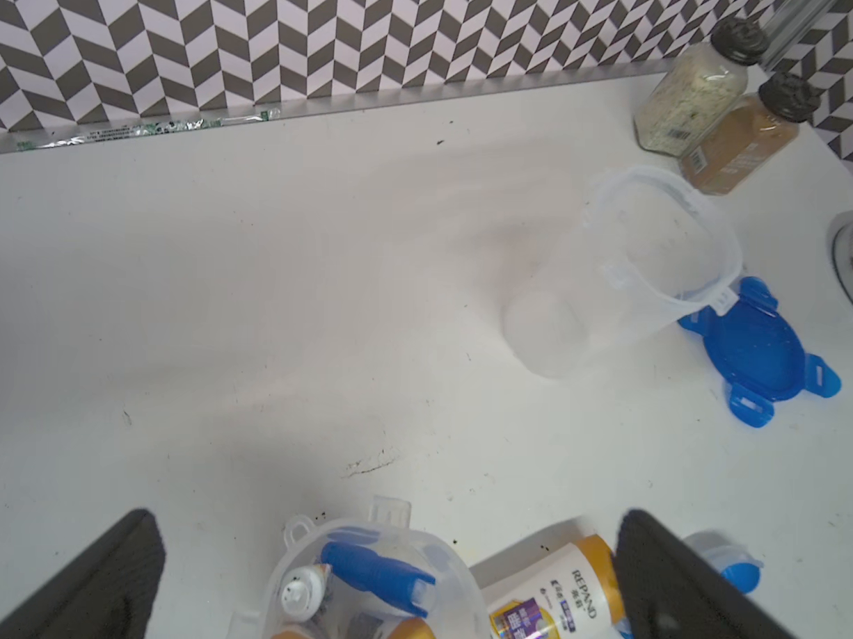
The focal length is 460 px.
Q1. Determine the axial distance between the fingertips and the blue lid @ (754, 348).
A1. Approx. 24.4 centimetres

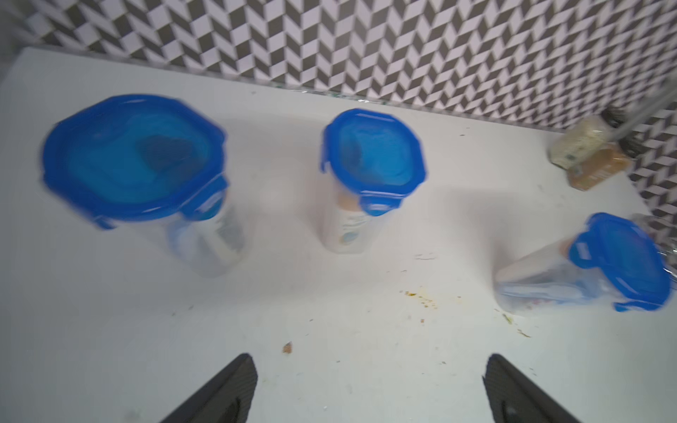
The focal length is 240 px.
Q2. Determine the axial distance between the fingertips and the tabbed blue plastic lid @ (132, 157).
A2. Approx. 8.6 centimetres

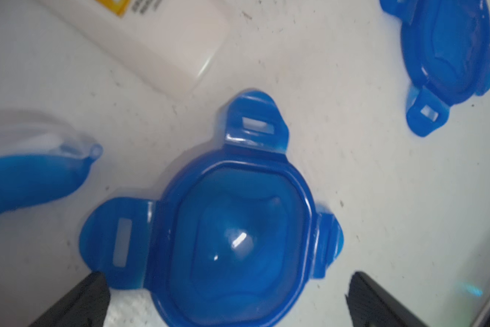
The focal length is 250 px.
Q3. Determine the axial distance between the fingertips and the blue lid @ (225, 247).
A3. Approx. 1.8 centimetres

